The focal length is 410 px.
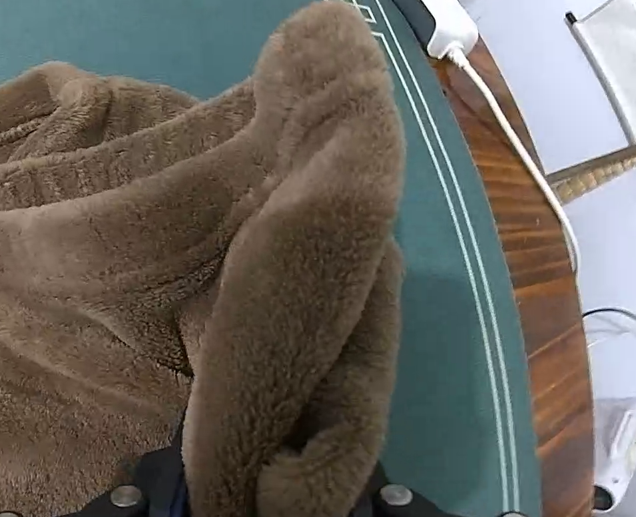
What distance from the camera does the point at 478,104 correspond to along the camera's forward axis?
298mm

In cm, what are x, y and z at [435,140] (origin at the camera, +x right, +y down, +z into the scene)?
(7.7, -7.8, 25.2)

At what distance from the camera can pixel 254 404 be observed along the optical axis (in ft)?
0.26

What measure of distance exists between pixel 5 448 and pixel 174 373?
69mm

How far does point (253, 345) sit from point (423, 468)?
156mm

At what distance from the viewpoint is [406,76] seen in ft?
0.85

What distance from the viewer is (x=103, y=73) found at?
0.17 meters

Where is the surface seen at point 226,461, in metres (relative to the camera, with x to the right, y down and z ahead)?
(-0.018, 0.042, 0.076)

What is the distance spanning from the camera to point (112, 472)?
11.1cm

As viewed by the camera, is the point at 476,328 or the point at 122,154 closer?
the point at 122,154

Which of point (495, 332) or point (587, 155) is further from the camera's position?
point (587, 155)

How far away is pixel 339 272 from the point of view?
0.265ft

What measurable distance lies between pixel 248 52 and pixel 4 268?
16.9 centimetres

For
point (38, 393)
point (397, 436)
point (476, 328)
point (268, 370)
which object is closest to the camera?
point (268, 370)

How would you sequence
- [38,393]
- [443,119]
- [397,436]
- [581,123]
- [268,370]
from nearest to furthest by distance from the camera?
[268,370] < [38,393] < [397,436] < [443,119] < [581,123]

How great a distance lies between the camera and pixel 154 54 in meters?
0.18

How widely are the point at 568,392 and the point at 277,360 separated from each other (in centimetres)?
29.2

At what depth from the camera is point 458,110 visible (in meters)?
0.28

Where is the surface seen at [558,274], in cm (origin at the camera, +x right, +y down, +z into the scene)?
(19.6, 0.6, 29.1)

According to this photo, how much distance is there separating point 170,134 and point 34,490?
0.433 ft

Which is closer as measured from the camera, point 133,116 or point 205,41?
point 133,116

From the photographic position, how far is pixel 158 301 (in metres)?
0.12

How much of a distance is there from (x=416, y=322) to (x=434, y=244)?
48 millimetres
